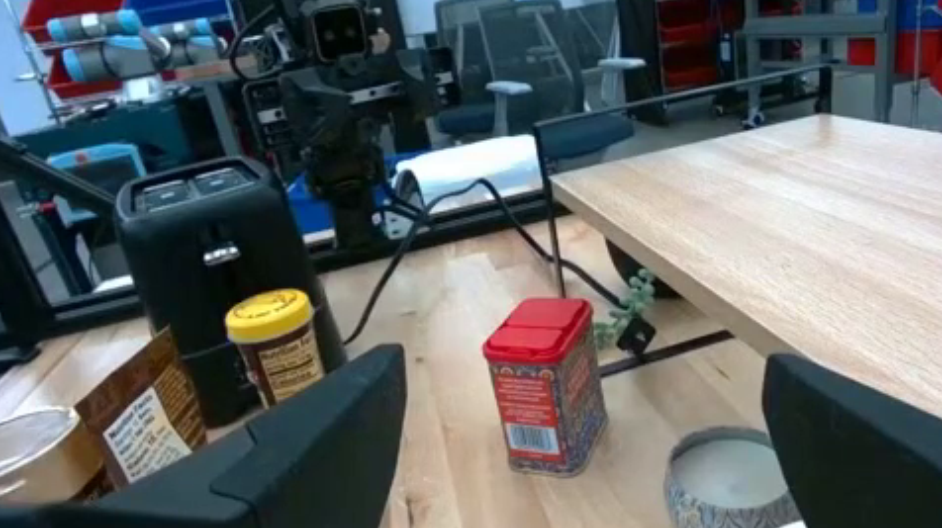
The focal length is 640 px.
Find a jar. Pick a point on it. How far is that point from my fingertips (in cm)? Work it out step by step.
Where the fingertips would meet: at (591, 376), depth ≈ 10.9 cm
Jar: at (270, 319), depth ≈ 36.6 cm
Ahead = object depth - fingertip depth = 36.6 - 10.9 = 25.7 cm
Right of the fingertips ≈ -15.9 cm
Down from the fingertips ≈ 1.1 cm
Distance = √(ahead² + right² + down²) = √(25.7² + (-15.9)² + 1.1²) = 30.2 cm
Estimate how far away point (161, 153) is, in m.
2.248
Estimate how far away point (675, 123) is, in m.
4.561
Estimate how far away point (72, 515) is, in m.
0.038
